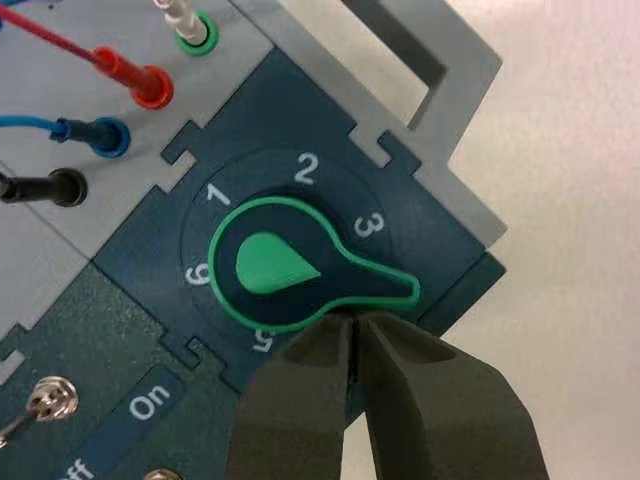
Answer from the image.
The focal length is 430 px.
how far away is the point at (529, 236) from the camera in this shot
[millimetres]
230 millimetres
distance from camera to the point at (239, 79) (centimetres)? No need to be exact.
14 centimetres
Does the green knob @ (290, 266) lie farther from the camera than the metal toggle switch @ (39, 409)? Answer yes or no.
no
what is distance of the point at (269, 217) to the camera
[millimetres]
128 millimetres
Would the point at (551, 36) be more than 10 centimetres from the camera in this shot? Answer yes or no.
yes
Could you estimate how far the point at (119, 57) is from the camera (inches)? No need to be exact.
5 inches
